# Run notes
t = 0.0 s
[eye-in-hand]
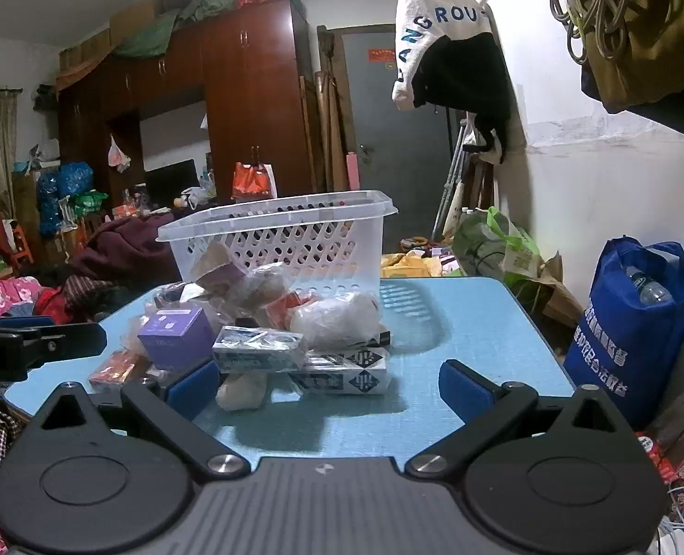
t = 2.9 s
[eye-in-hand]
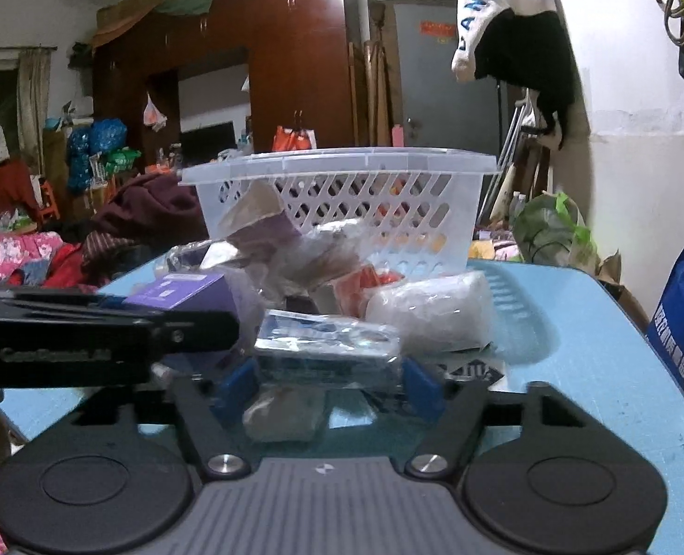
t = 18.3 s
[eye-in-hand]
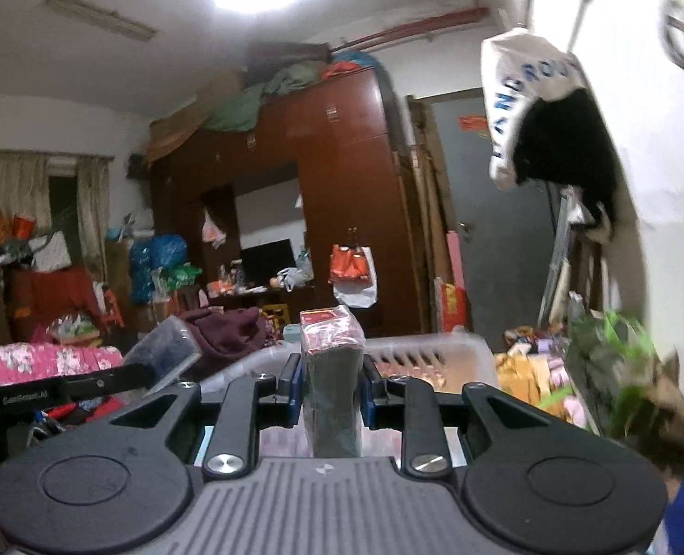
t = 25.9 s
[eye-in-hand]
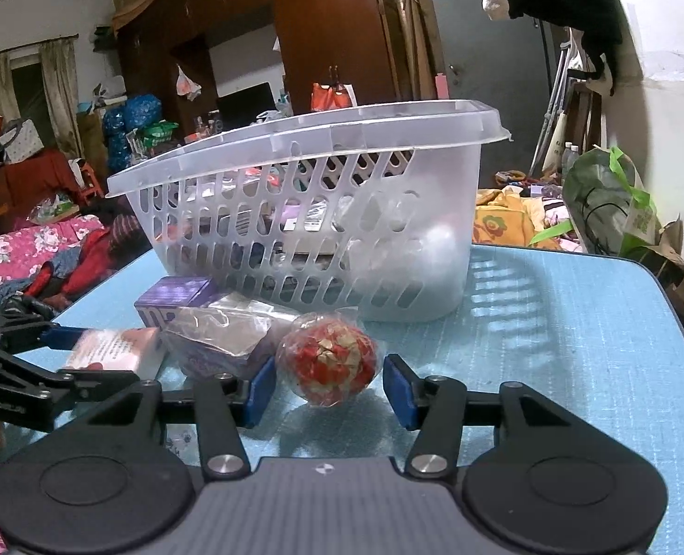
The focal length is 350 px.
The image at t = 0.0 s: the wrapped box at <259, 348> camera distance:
0.24 m
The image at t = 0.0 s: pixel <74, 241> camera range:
2.37 m
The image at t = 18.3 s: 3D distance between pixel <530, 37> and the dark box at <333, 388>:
1.44 m
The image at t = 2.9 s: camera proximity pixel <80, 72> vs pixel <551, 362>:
pixel <551, 362>
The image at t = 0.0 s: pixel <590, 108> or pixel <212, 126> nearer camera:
pixel <590, 108>
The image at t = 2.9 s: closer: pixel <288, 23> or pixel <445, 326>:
pixel <445, 326>
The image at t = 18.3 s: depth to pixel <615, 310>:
1.08 m
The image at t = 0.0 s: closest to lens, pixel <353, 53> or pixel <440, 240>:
pixel <440, 240>
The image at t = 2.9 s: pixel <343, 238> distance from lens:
0.21 m
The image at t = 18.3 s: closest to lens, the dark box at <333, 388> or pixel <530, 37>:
the dark box at <333, 388>
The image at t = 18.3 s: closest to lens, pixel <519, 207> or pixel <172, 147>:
pixel <519, 207>
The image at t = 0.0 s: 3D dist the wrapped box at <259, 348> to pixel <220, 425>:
0.07 m
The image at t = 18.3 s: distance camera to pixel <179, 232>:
3.26 m
